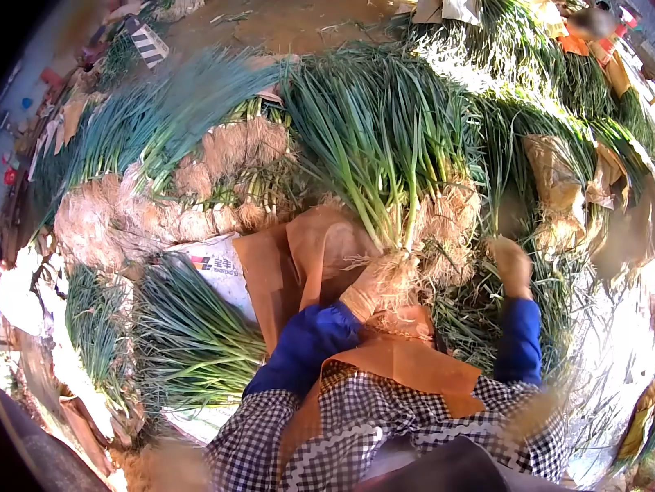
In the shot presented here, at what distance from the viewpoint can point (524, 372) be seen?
305 mm

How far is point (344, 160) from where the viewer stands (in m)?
0.59

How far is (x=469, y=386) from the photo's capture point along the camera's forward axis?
0.24 meters

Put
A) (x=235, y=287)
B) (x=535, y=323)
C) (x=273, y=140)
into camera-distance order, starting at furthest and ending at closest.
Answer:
(x=235, y=287) → (x=273, y=140) → (x=535, y=323)

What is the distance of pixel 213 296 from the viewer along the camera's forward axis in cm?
81.2

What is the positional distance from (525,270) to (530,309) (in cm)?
8.4

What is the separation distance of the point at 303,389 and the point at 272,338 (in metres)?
0.21

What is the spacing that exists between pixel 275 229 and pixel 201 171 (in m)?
0.32

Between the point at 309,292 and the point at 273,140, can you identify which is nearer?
the point at 309,292

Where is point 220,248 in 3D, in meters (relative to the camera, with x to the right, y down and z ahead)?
(-0.377, 0.007, 0.827)

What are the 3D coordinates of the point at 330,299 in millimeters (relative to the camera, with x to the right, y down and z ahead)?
(6, 104, 485)

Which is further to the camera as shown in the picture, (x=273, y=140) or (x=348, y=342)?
(x=273, y=140)

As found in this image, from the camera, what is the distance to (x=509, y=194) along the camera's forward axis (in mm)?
786

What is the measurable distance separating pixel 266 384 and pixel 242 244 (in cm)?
34.9

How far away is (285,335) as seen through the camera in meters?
0.43

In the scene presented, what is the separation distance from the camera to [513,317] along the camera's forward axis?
363mm

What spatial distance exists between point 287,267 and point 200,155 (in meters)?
0.43

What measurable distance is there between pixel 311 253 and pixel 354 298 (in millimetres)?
128

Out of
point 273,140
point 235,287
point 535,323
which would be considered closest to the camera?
point 535,323

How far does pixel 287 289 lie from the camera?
53.9cm

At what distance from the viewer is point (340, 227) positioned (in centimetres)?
52.0

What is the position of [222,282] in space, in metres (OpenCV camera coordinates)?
(-0.370, 0.126, 0.822)

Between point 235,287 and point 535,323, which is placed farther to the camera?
point 235,287
